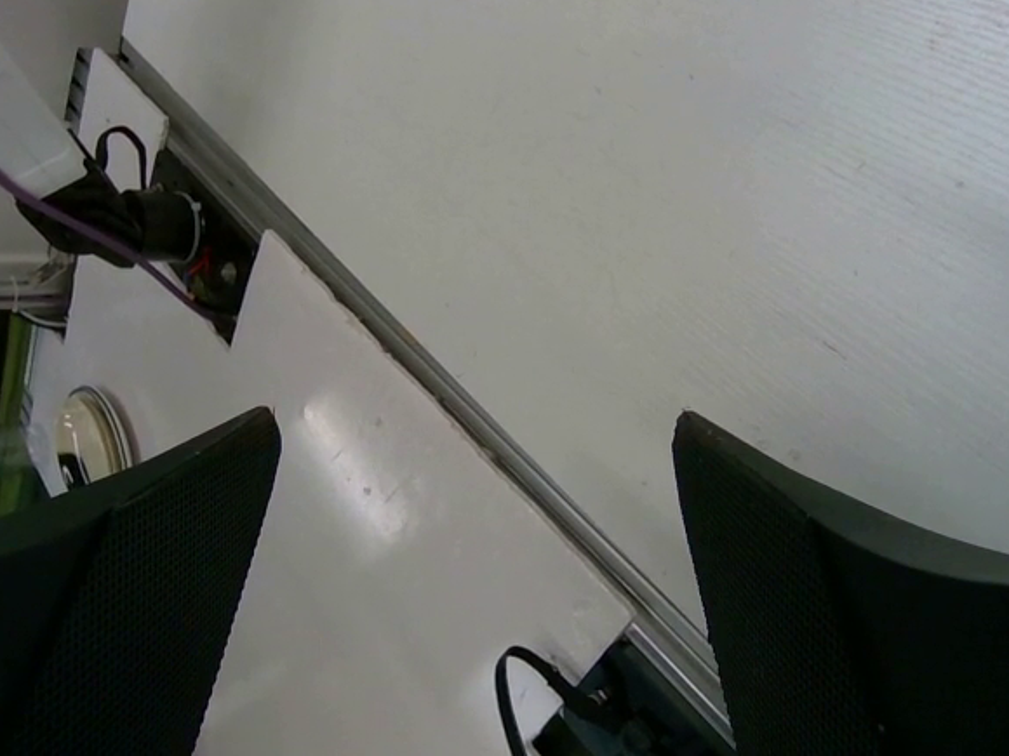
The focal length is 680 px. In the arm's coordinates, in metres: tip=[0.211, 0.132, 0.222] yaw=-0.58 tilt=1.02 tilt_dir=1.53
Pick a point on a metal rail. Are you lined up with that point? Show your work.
Metal rail: at (522, 461)
Spot straight below the gripper: (781, 364)
Error right in the picture ≈ -0.152 m
Error up in the picture ≈ -0.070 m
Picture right, in the arm's axes = (cos(yaw), sin(yaw)) = (cos(-0.58), sin(-0.58)) = (0.836, -0.548)
Picture up, in the arm's axes = (-sin(yaw), cos(yaw)) = (0.548, 0.836)
Move = error right × picture right + error up × picture up = -0.152 × (0.836, -0.548) + (-0.070) × (0.548, 0.836) = (-0.165, 0.025) m
Goal = tip + move = (0.211, 0.132) + (-0.165, 0.025) = (0.046, 0.157) m
Length of the move = √((-0.165)² + 0.025²) = 0.167 m
Lined up (within 0.02 m)? 0.167 ≥ 0.02, so no
